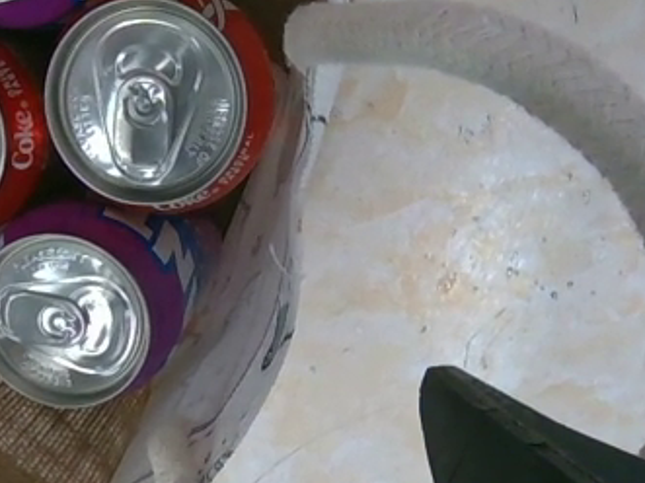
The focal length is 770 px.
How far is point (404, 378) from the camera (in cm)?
33.5
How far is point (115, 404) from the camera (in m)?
0.270
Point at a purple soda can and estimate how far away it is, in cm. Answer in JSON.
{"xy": [86, 291], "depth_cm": 21.7}
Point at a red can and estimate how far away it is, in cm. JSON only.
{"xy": [160, 82], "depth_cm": 19.7}
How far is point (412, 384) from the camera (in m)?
0.336
